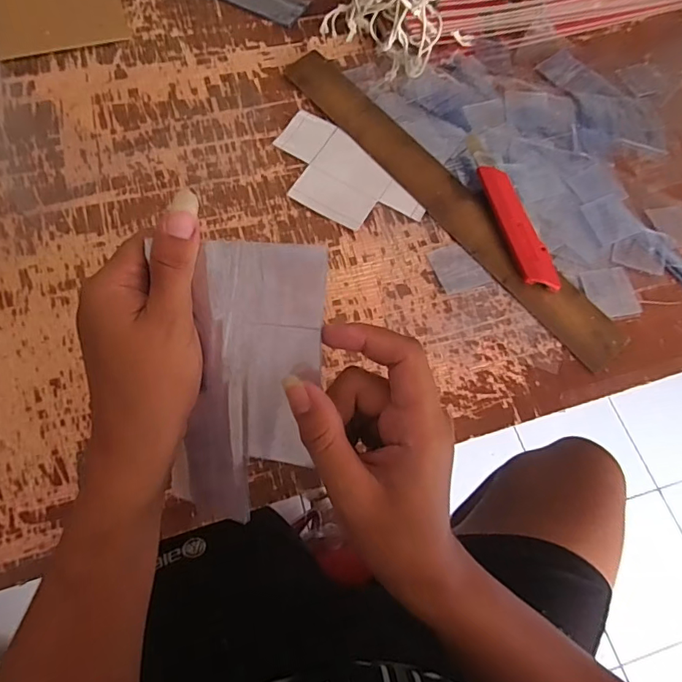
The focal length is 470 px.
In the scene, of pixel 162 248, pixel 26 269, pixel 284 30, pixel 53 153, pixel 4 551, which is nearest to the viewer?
pixel 162 248

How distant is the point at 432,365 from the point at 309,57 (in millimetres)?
369

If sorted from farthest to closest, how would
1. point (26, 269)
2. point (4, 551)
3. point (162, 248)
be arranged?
point (26, 269)
point (4, 551)
point (162, 248)

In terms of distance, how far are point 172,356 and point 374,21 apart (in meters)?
0.47

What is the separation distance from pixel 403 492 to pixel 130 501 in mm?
139

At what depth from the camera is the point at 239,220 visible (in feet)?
1.43

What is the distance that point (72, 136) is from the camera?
445 mm

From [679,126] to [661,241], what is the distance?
181 millimetres

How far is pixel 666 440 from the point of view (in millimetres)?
1455

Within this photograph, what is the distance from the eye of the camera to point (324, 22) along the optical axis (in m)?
0.53

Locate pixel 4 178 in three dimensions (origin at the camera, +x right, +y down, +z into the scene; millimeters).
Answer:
(-322, -156, 423)

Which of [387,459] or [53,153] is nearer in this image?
[387,459]

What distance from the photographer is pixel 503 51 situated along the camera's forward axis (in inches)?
21.46

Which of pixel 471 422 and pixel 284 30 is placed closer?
pixel 471 422

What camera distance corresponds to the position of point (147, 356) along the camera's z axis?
23.7 cm

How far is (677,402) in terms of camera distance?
1468mm

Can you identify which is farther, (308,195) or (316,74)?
(316,74)

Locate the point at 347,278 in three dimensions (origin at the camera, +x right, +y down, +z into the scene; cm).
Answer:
(0.4, -6.0, 43.1)

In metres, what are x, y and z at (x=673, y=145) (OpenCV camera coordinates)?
(0.368, -0.220, 0.526)

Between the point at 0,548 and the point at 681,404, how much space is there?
5.506ft

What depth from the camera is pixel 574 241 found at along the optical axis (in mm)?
465

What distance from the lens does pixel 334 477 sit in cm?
25.0

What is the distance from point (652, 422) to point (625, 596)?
48.5 centimetres
